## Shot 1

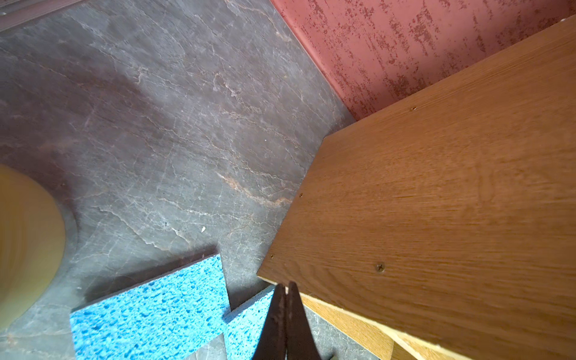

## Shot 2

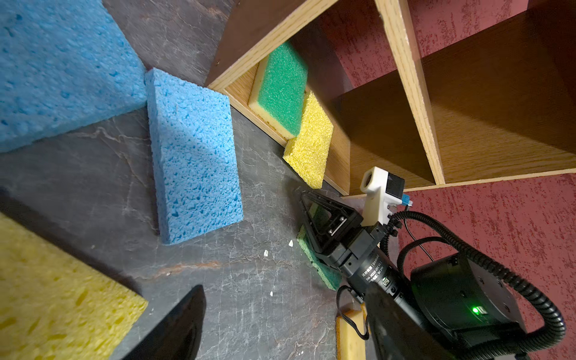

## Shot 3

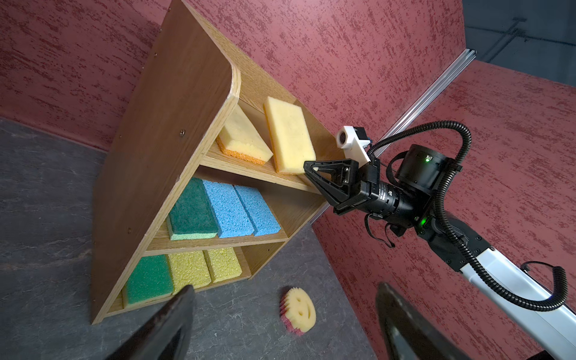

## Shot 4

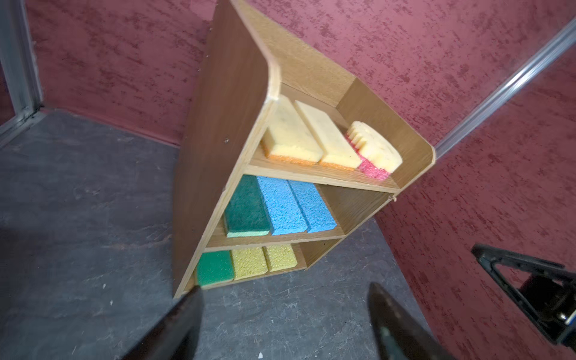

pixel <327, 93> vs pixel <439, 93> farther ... pixel <439, 93>
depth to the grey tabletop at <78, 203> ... 387 millimetres
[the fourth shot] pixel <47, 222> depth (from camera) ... 346 millimetres
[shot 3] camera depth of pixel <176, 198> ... 217 millimetres
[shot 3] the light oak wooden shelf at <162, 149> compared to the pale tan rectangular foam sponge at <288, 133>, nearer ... the light oak wooden shelf
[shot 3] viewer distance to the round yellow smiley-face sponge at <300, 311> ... 539 millimetres
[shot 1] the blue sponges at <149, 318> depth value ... 185 millimetres
